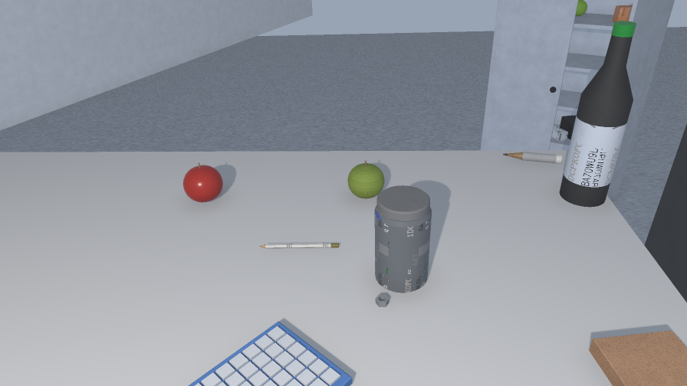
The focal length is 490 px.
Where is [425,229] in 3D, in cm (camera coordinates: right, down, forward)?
(10.6, 4.7, 64.1)

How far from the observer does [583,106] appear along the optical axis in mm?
794

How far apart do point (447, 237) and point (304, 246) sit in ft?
0.76

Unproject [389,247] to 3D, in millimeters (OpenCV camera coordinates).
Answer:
(60, 72, 651)

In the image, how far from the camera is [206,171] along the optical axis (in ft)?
2.92

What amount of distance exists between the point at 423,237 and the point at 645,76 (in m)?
1.83

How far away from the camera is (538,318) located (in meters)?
0.64

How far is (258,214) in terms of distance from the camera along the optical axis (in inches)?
34.56

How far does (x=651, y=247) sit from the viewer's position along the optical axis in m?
1.14

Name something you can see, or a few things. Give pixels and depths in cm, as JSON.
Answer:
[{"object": "jar", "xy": [402, 238], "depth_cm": 63.6}, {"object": "marker", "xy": [537, 157], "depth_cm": 99.6}, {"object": "pencil", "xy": [300, 245], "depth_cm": 78.4}, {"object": "nut", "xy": [382, 302], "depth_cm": 66.5}]

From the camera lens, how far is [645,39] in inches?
73.02

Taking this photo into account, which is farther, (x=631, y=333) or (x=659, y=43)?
(x=659, y=43)

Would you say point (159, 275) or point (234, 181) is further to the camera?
point (234, 181)

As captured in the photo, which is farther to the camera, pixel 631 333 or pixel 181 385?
pixel 631 333

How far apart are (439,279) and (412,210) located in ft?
0.48

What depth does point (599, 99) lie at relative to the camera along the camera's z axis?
0.77 metres

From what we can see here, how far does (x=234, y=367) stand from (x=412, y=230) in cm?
27.1

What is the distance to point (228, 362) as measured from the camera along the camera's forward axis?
0.58 metres
